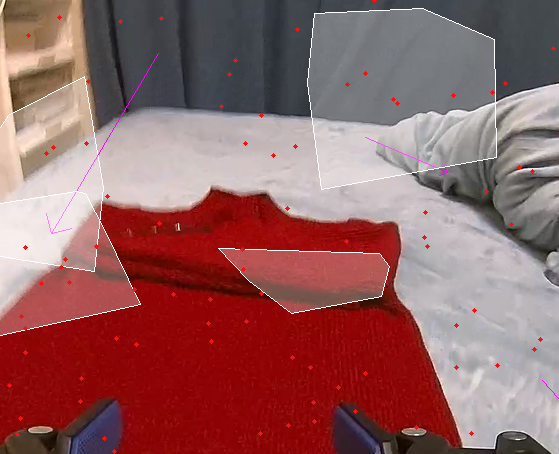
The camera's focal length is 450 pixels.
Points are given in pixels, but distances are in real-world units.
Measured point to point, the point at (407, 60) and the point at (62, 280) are 129 cm apart.
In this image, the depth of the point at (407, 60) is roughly 142 cm.
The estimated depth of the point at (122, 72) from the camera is 146 cm.
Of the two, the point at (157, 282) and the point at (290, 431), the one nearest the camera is the point at (290, 431).
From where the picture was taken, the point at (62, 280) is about 54 cm away.
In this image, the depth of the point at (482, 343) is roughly 50 cm.
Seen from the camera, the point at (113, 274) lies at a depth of 55 cm.
